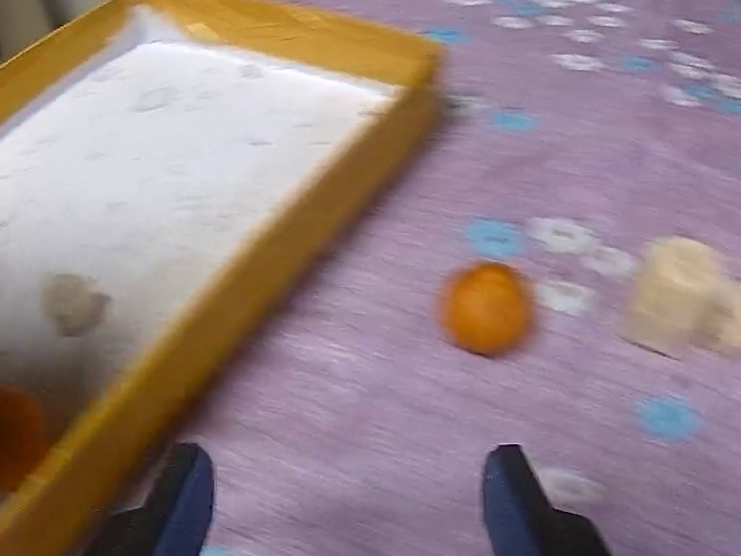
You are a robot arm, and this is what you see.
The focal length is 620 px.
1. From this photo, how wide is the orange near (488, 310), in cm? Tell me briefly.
In reality, the orange near (488, 310) is 3.0 cm wide.
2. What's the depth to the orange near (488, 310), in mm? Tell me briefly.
From the lens, the orange near (488, 310) is about 197 mm away.
